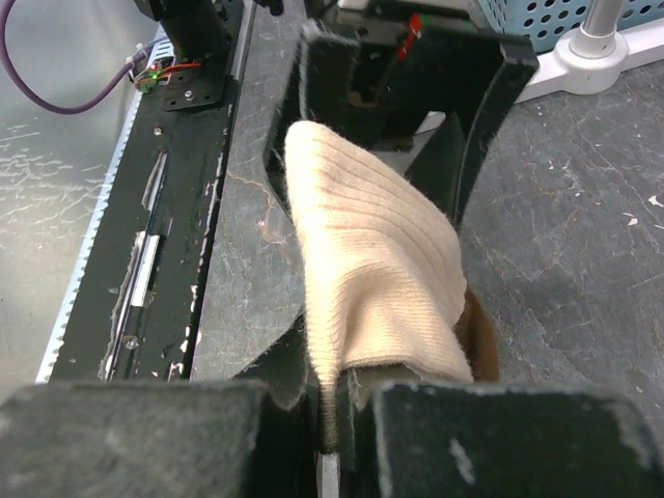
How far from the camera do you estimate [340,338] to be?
86mm

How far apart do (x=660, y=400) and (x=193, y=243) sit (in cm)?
35.8

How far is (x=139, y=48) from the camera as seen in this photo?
56.6 centimetres

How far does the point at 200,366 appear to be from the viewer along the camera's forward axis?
33.6cm

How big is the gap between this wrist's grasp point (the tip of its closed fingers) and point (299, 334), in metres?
0.047

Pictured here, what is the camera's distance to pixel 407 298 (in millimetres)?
95

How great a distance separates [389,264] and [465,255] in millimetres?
256

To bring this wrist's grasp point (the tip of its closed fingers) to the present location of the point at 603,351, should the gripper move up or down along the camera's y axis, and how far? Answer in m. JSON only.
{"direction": "down", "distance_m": 0.048}

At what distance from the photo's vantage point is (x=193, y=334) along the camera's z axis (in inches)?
13.80

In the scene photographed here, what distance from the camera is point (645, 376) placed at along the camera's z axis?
27.1 cm

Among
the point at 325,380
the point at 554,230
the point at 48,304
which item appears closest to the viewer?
the point at 325,380

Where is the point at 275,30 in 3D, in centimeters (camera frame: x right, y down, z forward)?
(-6.7, -26.1, 53.6)

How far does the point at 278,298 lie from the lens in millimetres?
351

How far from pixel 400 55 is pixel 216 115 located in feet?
1.076

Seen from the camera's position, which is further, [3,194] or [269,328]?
[3,194]

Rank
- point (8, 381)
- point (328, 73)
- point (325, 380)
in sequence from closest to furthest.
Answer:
1. point (325, 380)
2. point (328, 73)
3. point (8, 381)

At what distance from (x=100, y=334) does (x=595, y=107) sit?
0.457m

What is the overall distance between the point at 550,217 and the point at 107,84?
1.700 feet

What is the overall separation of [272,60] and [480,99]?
35.3cm

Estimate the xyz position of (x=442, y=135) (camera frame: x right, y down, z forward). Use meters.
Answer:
(0.057, -0.059, 0.232)

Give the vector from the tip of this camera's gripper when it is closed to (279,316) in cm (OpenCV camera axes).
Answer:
(-3.9, 3.5, 19.4)

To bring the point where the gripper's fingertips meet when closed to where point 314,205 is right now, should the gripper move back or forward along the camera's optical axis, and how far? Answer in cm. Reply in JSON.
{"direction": "back", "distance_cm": 4.4}

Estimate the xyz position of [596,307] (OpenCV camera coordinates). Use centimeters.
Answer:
(17.7, 3.9, 29.7)

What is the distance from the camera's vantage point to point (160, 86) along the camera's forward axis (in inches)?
20.36

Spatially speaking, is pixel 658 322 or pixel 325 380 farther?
pixel 658 322

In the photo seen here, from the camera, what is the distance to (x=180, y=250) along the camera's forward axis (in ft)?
1.293

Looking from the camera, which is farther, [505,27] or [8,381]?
[505,27]
